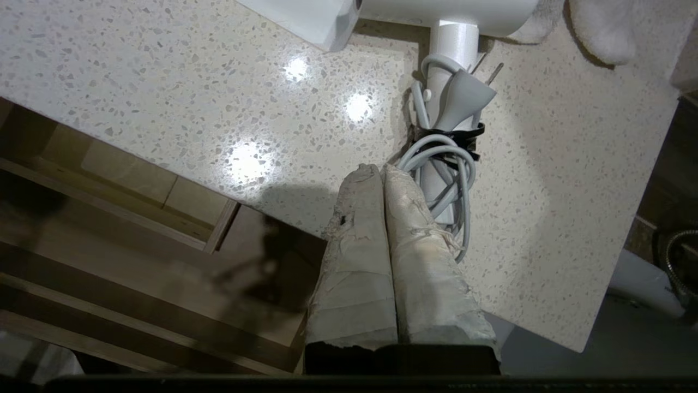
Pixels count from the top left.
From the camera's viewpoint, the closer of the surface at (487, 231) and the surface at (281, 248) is the surface at (487, 231).
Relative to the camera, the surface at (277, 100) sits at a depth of 271 mm.
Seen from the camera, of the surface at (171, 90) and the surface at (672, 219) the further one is the surface at (672, 219).
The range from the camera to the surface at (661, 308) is 729 mm.
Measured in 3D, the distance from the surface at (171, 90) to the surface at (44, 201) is 682 mm.
